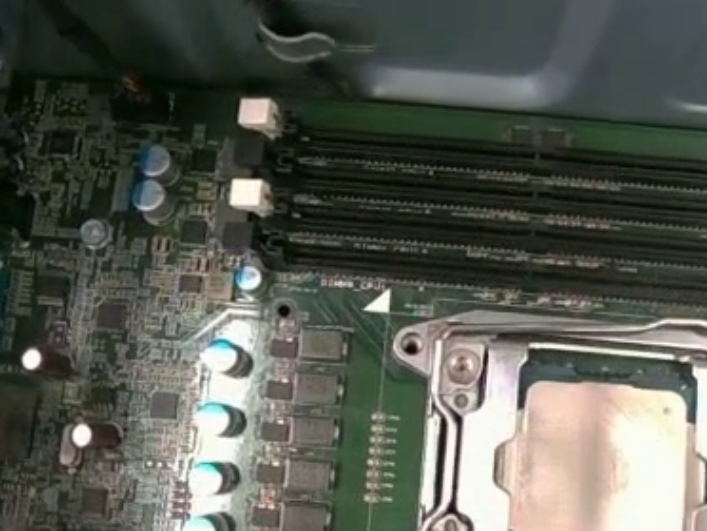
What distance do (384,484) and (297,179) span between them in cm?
7.7

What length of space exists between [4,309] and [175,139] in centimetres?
6.0

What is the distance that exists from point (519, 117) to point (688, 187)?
4.7 cm

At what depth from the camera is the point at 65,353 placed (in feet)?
0.626

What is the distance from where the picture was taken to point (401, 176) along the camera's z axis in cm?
19.1

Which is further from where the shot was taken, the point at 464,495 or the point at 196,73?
the point at 196,73

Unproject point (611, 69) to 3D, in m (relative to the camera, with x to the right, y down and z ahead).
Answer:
(0.060, -0.045, 0.176)

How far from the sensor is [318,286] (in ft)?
0.623

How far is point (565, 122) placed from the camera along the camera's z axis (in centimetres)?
19.4

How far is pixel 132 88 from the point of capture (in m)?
0.190

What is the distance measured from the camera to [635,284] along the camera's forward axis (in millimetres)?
181

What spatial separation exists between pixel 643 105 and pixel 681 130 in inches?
0.50

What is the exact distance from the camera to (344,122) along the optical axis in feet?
0.652

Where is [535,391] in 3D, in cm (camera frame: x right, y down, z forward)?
(4.2, 2.9, 17.2)

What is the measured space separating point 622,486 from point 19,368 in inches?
5.80

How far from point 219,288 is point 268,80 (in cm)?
5.5

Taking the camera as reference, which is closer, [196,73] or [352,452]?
[352,452]

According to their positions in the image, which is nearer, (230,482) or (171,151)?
(230,482)

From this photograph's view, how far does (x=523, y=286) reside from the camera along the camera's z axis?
0.605 ft

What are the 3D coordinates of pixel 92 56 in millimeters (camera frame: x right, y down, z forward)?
(-58, -46, 180)

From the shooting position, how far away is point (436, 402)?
6.94 inches
